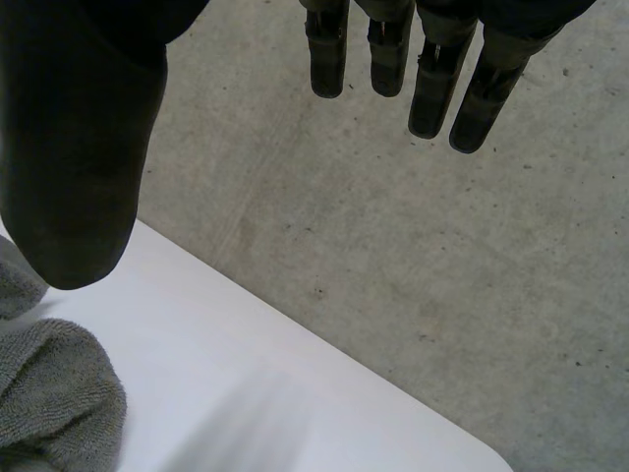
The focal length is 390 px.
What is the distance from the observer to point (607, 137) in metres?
0.596

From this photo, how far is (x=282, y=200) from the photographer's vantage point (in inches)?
28.72

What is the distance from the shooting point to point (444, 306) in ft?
2.243

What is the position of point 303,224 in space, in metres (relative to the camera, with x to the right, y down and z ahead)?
(-0.015, -0.015, 0.726)

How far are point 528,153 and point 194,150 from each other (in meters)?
0.599

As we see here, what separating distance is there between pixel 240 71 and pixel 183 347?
1.642 ft

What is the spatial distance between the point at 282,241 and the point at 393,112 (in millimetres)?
306

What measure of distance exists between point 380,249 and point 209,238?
1.103ft

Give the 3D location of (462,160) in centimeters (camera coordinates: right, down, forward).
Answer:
(25.4, -12.1, 64.9)

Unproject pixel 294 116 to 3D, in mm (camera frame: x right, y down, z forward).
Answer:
(-30, -212, 706)

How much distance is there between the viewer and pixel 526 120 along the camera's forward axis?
620 mm

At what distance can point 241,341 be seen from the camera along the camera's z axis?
0.587 meters

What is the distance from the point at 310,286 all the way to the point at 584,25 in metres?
0.612

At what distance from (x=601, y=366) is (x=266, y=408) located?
560 millimetres

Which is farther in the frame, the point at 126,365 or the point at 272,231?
the point at 272,231

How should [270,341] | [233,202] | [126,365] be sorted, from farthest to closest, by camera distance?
[233,202] > [270,341] > [126,365]

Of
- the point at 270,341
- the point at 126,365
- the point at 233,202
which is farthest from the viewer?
the point at 233,202

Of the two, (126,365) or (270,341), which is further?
(270,341)

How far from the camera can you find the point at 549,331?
649mm

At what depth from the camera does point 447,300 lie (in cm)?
68.1

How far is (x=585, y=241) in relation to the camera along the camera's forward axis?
24.43 inches

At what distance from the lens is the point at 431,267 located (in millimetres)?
681

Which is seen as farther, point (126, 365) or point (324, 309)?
point (324, 309)
